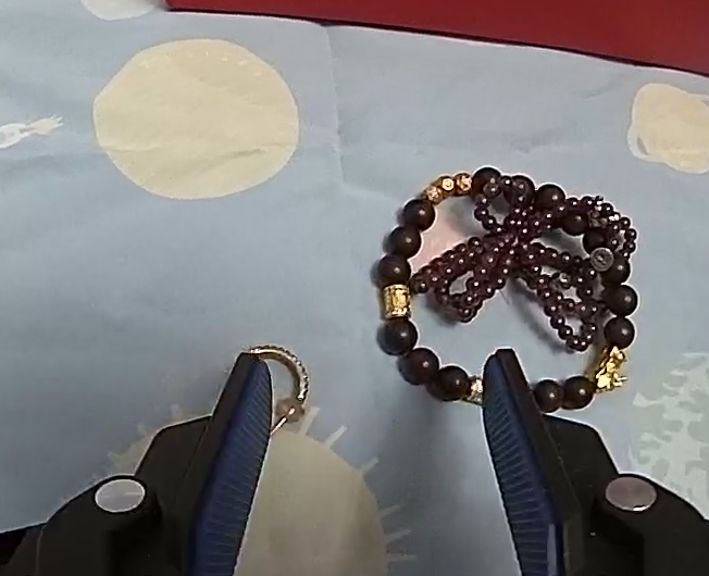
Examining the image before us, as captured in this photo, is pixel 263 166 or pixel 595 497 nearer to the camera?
pixel 595 497

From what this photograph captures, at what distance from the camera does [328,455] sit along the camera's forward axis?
5.64 inches

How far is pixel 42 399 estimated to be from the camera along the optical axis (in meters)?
0.137

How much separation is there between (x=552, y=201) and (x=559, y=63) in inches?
2.32

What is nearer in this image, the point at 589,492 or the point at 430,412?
the point at 589,492

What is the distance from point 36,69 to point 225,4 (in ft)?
0.187

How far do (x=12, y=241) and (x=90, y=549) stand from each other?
0.101m

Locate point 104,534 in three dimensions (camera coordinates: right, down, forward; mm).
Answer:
(-30, 31, 74)

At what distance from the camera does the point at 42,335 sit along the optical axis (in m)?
0.142

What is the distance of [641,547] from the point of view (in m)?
0.072

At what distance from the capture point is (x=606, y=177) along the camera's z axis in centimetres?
17.9

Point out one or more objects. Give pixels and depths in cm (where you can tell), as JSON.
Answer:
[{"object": "small ring", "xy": [289, 382]}, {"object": "red tray", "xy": [483, 21], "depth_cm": 18.0}, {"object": "dark purple bracelet", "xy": [510, 292]}]

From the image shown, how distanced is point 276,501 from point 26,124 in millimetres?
113

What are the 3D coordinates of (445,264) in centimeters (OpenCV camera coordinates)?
(2.1, -0.5, 15.2)

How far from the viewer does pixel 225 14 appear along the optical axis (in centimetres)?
17.9

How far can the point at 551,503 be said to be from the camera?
0.082 metres

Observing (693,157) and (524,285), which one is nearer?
(524,285)

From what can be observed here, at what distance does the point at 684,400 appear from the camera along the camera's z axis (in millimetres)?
159
